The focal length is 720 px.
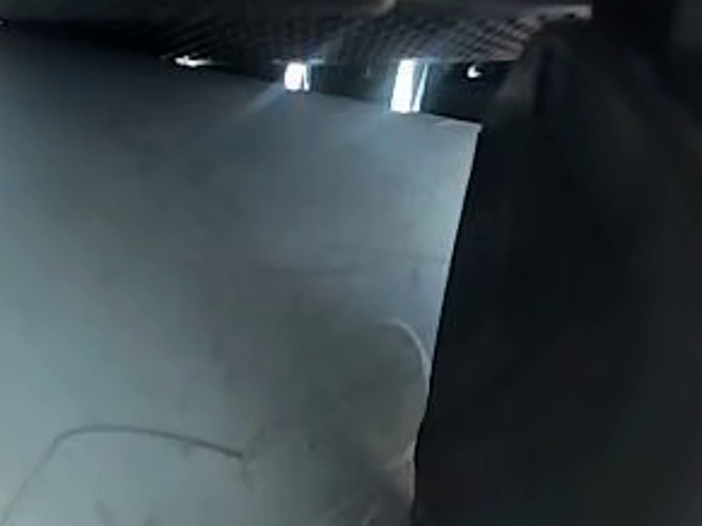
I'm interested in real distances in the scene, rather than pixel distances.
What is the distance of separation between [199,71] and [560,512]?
0.051m

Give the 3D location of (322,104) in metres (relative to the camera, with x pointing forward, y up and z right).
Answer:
(0.077, 0.017, -0.003)

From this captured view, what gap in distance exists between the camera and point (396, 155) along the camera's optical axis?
0.261 feet

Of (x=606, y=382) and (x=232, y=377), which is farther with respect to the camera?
(x=232, y=377)

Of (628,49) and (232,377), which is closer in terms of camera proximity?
(628,49)

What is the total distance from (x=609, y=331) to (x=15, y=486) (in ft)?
0.172

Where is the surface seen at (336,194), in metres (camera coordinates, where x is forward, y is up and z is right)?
(0.076, 0.007, -0.002)

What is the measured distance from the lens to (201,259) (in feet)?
0.229

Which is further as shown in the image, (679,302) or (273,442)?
(273,442)

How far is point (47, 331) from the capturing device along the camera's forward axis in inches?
2.50

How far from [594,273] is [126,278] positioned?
0.133ft

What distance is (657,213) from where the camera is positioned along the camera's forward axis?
0.048 meters

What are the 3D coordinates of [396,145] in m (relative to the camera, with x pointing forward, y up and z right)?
(0.080, 0.013, 0.005)

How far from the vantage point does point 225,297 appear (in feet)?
0.232

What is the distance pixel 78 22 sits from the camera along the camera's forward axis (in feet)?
0.207

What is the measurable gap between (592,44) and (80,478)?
0.057m

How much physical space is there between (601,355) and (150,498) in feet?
0.147

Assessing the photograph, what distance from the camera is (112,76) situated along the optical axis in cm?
6.7

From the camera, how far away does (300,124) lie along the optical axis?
7.5cm

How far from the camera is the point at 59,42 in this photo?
0.065 m
